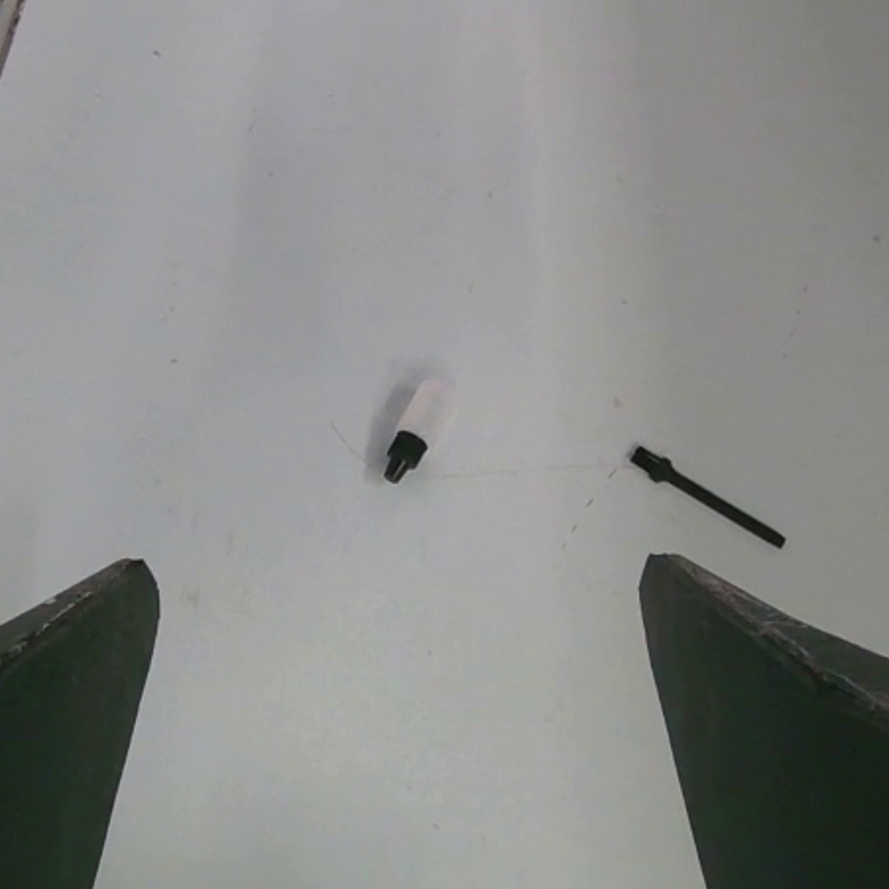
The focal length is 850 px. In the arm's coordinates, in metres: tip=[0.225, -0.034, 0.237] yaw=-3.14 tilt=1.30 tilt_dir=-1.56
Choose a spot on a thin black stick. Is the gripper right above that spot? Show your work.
Thin black stick: at (646, 461)
Going straight down, the gripper lands at: (417, 747)
Offset right in the image ~ 0.111 m
Offset up in the image ~ 0.132 m
Image right, in the arm's axes = (cos(yaw), sin(yaw)) = (cos(-3.14), sin(-3.14)) = (-1.000, -0.002)
Image up, in the arm's axes = (-sin(yaw), cos(yaw)) = (0.002, -1.000)
Move = offset right * image right + offset up * image up = 0.111 * (-1.000, -0.002) + 0.132 * (0.002, -1.000) = (-0.111, -0.132) m
Target = tip + move = (0.225, -0.034) + (-0.111, -0.132) = (0.114, -0.166) m
Length of the move = sqrt((-0.111)**2 + (-0.132)**2) = 0.172 m
Lined up (within 0.02 m)? 0.172 >= 0.02, so no
